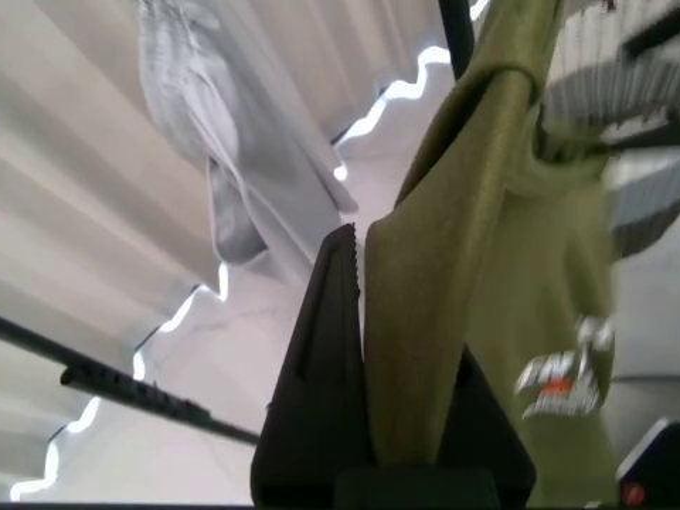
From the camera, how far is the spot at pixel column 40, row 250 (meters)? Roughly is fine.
1.13

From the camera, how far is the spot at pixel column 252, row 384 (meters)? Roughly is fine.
1.33

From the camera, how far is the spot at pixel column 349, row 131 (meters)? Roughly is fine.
1.68

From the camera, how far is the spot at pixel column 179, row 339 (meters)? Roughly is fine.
1.51

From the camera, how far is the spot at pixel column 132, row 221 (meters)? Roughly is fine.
1.26

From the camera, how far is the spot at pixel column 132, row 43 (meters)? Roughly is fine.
1.02

